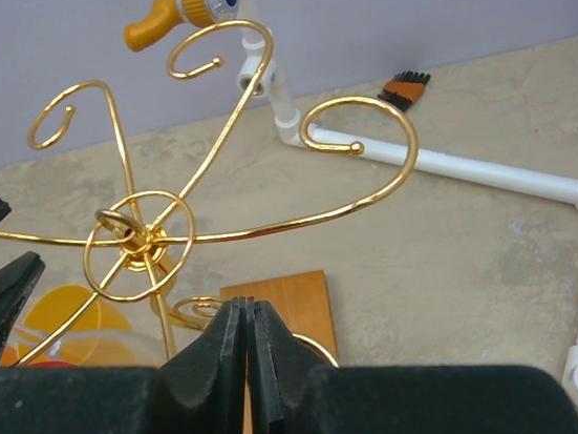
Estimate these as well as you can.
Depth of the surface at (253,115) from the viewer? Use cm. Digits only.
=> 66.8
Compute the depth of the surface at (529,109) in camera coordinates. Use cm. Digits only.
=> 56.8
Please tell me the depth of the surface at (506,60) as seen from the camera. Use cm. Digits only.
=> 61.1
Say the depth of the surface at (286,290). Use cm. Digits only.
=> 50.1
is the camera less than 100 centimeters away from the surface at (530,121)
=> yes
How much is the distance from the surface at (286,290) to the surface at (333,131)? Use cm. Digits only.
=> 21.5
